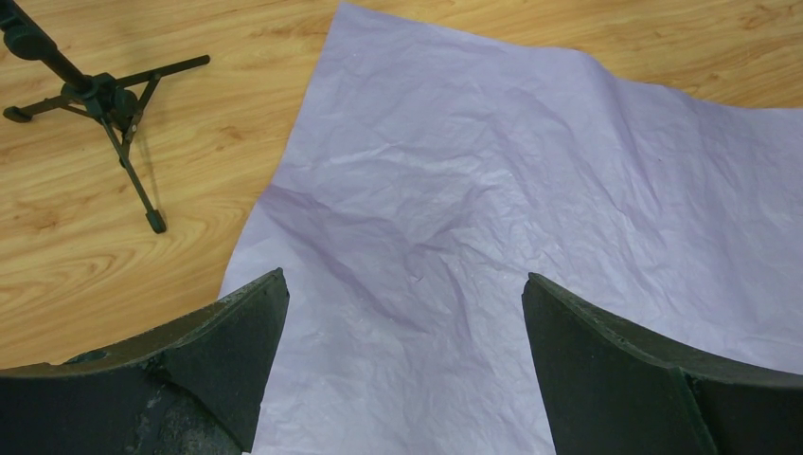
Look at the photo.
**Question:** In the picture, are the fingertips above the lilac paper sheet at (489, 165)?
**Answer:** no

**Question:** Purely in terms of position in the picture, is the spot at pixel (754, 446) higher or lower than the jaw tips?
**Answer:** lower

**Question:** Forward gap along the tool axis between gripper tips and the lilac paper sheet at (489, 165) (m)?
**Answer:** 0.237 m

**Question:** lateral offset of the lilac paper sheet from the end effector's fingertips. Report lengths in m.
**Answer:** right 0.083 m

